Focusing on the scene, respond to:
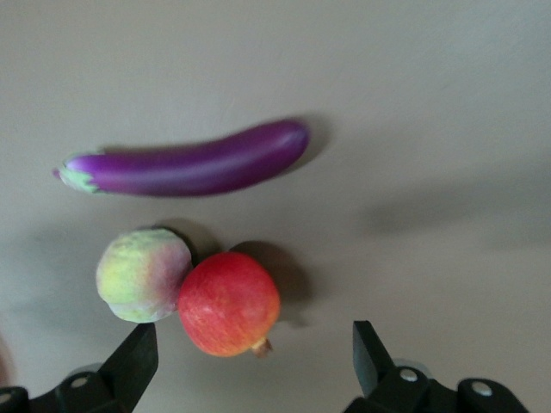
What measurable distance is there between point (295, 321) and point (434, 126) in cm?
18.8

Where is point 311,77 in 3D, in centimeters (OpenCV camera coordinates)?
(2.3, -8.7, 22.3)

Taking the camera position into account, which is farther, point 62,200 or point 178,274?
point 62,200

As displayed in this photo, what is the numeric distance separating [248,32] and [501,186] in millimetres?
193

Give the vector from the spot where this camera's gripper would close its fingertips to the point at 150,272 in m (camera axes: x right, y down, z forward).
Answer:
(-0.084, -0.012, 0.083)

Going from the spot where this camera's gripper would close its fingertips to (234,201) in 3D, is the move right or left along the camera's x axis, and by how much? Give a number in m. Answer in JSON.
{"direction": "left", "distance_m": 0.024}

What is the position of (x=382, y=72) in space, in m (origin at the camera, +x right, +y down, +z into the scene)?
(0.066, -0.085, 0.208)

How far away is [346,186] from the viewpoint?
23.7 centimetres

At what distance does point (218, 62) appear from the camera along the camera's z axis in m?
0.239

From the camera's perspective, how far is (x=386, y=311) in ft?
0.841

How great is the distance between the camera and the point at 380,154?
8.78 inches

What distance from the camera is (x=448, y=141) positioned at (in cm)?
20.7

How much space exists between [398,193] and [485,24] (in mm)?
107

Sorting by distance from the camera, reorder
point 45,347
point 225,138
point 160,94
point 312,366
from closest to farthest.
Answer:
point 225,138 < point 160,94 < point 312,366 < point 45,347

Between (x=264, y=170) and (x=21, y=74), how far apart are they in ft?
0.834

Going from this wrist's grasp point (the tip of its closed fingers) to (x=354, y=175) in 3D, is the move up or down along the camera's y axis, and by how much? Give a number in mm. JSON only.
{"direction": "up", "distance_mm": 83}

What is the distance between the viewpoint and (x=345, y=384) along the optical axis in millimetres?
289

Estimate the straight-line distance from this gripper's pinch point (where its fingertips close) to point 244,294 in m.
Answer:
0.072

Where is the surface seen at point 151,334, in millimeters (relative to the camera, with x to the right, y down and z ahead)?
(-54, 54, 143)

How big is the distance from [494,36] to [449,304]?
174 mm

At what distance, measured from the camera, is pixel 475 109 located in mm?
197

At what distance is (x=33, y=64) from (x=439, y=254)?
37.0cm

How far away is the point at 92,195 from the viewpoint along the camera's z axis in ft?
1.039

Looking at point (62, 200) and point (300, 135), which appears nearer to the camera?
point (300, 135)

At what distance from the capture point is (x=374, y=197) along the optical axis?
233mm

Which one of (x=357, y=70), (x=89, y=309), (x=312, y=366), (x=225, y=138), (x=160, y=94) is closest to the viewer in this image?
(x=357, y=70)

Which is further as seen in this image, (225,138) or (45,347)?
(45,347)
